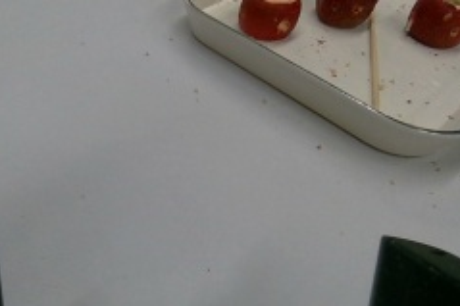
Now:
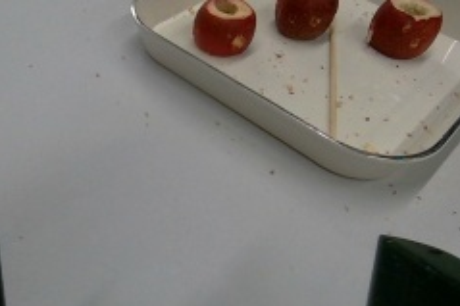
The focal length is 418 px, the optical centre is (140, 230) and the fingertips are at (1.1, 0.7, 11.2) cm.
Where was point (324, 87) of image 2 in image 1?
[366, 71]
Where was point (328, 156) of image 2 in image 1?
[374, 132]
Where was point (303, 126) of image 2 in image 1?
[351, 100]
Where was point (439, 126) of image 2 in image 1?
out of view
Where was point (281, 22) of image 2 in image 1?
[323, 10]
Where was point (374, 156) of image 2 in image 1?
[422, 131]
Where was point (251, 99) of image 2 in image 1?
[298, 75]
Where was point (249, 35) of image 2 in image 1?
[294, 20]
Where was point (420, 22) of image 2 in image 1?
out of view
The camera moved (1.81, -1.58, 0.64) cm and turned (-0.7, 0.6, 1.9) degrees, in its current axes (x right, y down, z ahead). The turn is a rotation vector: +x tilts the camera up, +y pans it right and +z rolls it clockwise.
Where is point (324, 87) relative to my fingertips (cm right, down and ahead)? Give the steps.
Match in image 1: (366, 71)
Lens distortion: small
Corrected for the turn = (366, 71) rotated by (0.7, -0.6, -1.9) degrees = (356, 59)
Shift in x = 356 - 324 = 32 px
Pixels from centre = 356 - 140 = 216 px
Depth = (focal length * move right - pixels from centre * move ahead) / shift = (418 * 1.81 - 216 * 0.64) / 32 = (756.58 - 138.24) / 32 = 618.34 / 32 = 19.3 cm
Right of the camera = (x - centre x) * depth / focal length = (324 - 140) * 19.3 / 418 = 8.5 cm
Down from the camera = (y - centre y) * depth / focal length = (87 - 230) * 19.3 / 418 = -6.6 cm
From the fingertips = (right, down, depth) - fingertips = (8.5, -6.6, 19.3) - (1.1, 0.7, 11.2) = (7.4, -7.3, 8.1) cm
Between the fingers? no
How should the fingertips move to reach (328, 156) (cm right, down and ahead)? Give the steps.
Match in image 1: (374, 132)
Lens distortion: small
Corrected for the turn = (374, 132) rotated by (0.7, -0.6, -1.9) degrees = (366, 120)
Shift in x = 366 - 328 = 38 px
Pixels from centre = 366 - 140 = 226 px
Depth = (focal length * move right - pixels from centre * move ahead) / shift = (418 * 1.81 - 226 * 0.64) / 38 = (756.58 - 144.64) / 38 = 611.94 / 38 = 16.1 cm
Right of the camera = (x - centre x) * depth / focal length = (328 - 140) * 16.1 / 418 = 7.2 cm
Down from the camera = (y - centre y) * depth / focal length = (156 - 230) * 16.1 / 418 = -2.9 cm
From the fingertips = (right, down, depth) - fingertips = (7.2, -2.9, 16.1) - (1.1, 0.7, 11.2) = (6.1, -3.6, 4.9) cm
Between the fingers? no
